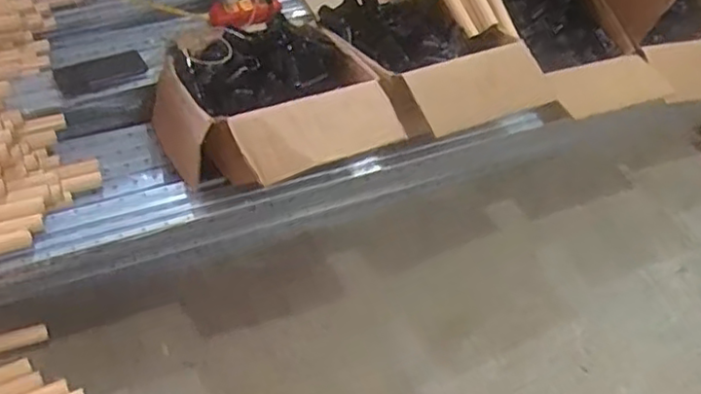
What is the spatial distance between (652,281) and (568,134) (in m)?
0.383

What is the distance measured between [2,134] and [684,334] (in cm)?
118.5

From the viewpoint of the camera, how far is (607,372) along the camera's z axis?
44.84 inches

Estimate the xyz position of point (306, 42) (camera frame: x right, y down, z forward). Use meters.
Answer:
(-0.082, -0.285, 1.251)

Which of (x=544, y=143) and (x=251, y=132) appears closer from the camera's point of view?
(x=251, y=132)

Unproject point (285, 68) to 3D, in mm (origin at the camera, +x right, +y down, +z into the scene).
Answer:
(-117, -233, 1230)

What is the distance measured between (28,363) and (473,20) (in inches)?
38.26

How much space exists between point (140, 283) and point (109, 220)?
0.129 metres

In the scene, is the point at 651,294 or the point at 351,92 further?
the point at 651,294

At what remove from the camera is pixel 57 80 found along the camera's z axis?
1.233 metres

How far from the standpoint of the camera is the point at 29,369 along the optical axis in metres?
1.020

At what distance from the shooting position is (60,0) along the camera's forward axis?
128.0cm

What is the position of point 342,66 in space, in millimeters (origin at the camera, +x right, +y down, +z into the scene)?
(-15, -230, 1196)

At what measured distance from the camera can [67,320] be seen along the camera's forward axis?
1091 mm

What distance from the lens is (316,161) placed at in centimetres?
106.3

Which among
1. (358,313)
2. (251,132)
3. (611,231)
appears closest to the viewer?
(251,132)

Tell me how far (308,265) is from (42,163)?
485 mm

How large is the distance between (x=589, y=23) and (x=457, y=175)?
1.467 feet

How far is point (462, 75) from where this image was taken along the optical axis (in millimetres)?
1182

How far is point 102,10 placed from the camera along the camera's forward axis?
4.450ft

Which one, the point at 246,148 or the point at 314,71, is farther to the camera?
the point at 314,71

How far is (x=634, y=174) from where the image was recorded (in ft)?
4.787

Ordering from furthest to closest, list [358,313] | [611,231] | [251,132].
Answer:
[611,231], [358,313], [251,132]
